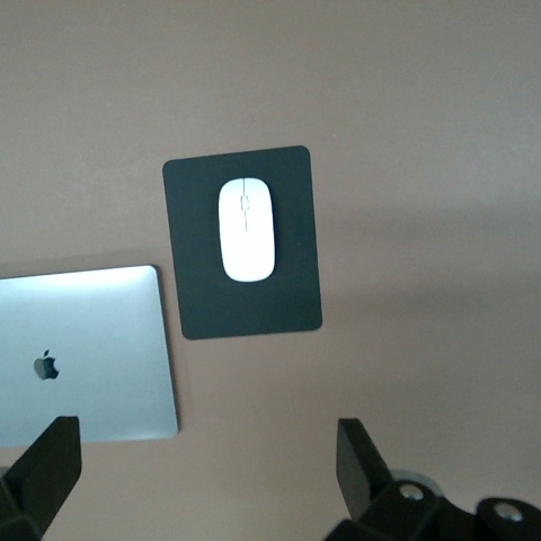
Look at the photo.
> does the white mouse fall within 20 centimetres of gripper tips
no
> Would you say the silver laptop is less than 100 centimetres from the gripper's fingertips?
yes
